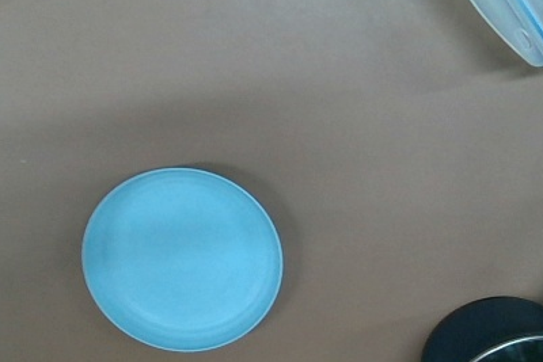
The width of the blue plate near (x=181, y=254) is 0.203 metres.
